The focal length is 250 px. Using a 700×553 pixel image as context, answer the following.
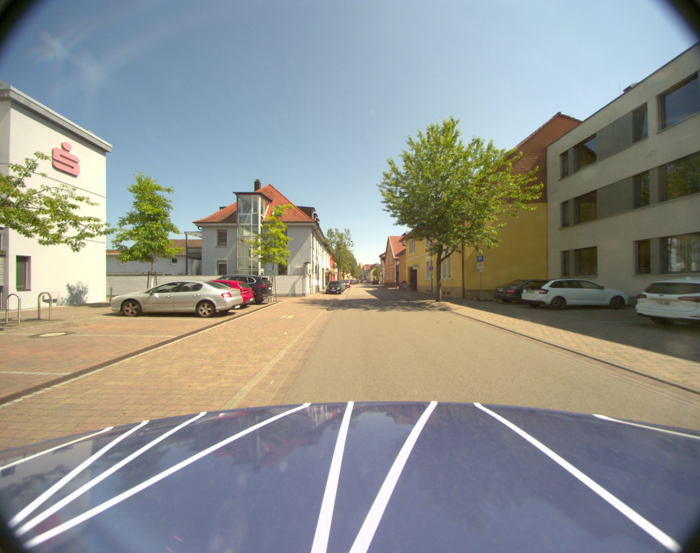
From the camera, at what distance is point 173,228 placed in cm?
1323

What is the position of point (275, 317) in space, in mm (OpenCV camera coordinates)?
(-3242, 1643, 10475)

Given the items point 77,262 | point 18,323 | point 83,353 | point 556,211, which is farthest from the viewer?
point 556,211

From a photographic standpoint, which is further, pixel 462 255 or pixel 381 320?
pixel 462 255

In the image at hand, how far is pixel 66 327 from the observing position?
777 cm

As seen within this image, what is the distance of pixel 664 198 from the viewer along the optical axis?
11.2 meters

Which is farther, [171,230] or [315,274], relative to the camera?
[315,274]

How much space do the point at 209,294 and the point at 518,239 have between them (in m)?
19.6

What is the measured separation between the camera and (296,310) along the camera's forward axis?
1291 cm

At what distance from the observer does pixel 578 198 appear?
15.3 m

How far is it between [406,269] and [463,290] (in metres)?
17.9

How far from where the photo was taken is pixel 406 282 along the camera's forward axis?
34647 millimetres

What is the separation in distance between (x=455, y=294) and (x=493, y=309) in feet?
21.9

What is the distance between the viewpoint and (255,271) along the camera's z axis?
23401 millimetres

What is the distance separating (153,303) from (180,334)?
322cm

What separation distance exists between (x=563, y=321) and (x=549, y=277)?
35.2 ft

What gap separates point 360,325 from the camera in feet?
28.3

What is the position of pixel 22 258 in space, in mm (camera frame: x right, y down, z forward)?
(-14552, -926, 10866)

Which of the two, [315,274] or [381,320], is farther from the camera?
[315,274]

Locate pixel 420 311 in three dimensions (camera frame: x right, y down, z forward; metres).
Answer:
(3.57, 1.66, 12.71)

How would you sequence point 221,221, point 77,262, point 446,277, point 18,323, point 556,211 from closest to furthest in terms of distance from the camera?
point 18,323
point 77,262
point 556,211
point 446,277
point 221,221

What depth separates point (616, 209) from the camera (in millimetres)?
13056

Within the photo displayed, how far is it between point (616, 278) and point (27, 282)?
2884cm
